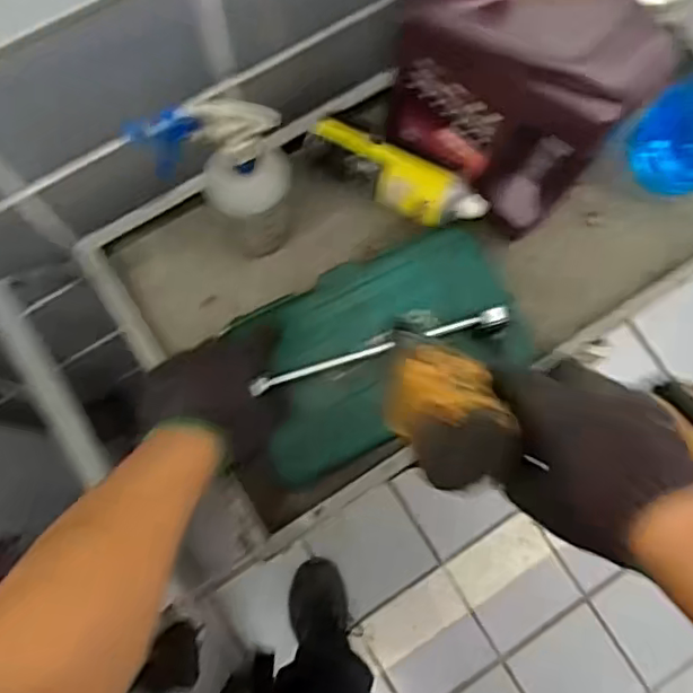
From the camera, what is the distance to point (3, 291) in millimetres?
645

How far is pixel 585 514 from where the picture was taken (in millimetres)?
387

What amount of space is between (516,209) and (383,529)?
83.5 centimetres

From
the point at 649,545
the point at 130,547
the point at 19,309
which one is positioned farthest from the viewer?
the point at 19,309

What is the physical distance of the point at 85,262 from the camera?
26.73 inches

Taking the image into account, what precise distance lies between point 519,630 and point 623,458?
1059mm

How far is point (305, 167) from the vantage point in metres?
0.698

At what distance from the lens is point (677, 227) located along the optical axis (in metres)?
0.822

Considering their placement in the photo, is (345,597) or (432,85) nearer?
(432,85)

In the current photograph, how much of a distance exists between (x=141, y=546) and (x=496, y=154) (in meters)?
0.456

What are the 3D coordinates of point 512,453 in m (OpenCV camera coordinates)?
(0.100, 0.064, 0.407)

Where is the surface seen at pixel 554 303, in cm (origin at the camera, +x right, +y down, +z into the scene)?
(27.2, -5.7, 88.3)

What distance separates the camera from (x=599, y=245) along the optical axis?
0.849 m

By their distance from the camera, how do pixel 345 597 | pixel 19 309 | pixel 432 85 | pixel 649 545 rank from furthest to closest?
pixel 345 597, pixel 19 309, pixel 432 85, pixel 649 545

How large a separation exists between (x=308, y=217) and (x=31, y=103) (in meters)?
0.285

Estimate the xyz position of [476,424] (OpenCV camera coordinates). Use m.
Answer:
(0.075, 0.045, 0.387)

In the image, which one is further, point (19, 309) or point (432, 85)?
point (19, 309)

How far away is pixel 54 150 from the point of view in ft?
1.907

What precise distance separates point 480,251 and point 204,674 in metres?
0.723

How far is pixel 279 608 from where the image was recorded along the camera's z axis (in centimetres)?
127.3

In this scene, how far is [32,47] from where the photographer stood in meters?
0.484

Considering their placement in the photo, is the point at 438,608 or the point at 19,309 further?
the point at 438,608

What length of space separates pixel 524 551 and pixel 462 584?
0.136 meters
